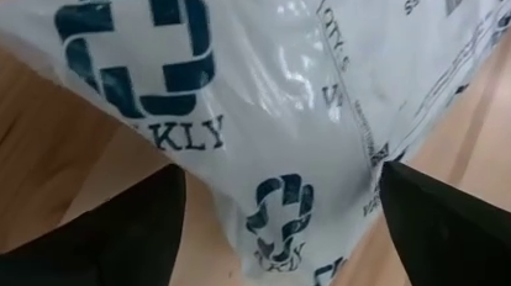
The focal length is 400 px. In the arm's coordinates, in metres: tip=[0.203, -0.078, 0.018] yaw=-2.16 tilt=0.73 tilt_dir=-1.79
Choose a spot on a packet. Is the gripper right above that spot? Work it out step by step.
Packet: pixel (284, 254)
Going straight down, the gripper lands at: (287, 180)
Error right in the picture ≈ -0.015 m
Error up in the picture ≈ -0.011 m
Picture right, in the arm's axes = (cos(yaw), sin(yaw)) = (cos(-2.16), sin(-2.16)) = (-0.556, -0.831)
Picture up, in the arm's axes = (-sin(yaw), cos(yaw)) = (0.831, -0.556)
Move = error right · picture right + error up · picture up = -0.015 · (-0.556, -0.831) + (-0.011) · (0.831, -0.556) = (-0.001, 0.019) m
Goal = tip + move = (0.203, -0.078) + (-0.001, 0.019) = (0.202, -0.059) m
Length of the move = √((-0.001)² + 0.019²) = 0.019 m
Lined up (within 0.02 m)? 0.019 < 0.02, so yes
